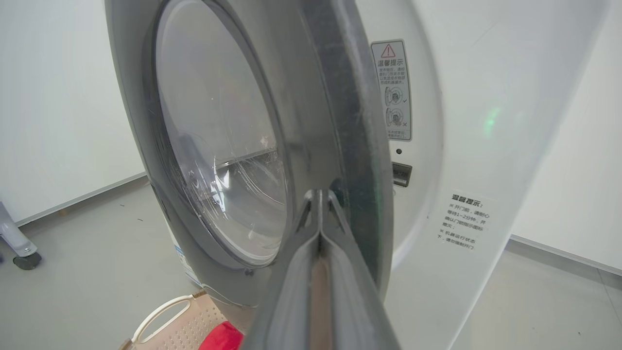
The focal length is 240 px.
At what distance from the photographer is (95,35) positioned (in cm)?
74.9

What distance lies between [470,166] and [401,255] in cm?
10.7

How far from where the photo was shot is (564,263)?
2.194 feet

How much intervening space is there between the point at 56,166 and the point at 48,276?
0.35m

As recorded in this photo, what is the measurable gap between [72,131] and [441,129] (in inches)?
42.49

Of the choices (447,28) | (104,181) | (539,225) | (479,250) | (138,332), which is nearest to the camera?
(447,28)

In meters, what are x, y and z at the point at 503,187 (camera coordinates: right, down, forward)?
(0.131, -0.004, 0.158)

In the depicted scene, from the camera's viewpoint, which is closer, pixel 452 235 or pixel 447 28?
pixel 447 28

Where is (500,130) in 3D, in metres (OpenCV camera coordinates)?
(0.121, -0.040, 0.147)

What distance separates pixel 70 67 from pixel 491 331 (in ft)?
4.53

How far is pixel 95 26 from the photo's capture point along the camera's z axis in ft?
2.44

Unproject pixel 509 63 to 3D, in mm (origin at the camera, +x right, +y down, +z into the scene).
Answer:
(116, -76, 133)

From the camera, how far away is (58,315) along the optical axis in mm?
529

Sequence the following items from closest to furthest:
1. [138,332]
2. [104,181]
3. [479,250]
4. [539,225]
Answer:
[479,250]
[138,332]
[539,225]
[104,181]

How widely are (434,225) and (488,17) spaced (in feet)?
0.48

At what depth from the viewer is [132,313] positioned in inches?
21.45

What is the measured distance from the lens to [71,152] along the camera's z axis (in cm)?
77.0

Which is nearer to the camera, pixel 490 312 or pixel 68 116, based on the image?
pixel 490 312

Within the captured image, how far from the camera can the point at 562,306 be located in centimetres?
54.6

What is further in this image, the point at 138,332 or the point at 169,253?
the point at 169,253

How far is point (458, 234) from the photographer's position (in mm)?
188

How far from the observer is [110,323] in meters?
0.52

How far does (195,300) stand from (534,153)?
50.2 cm
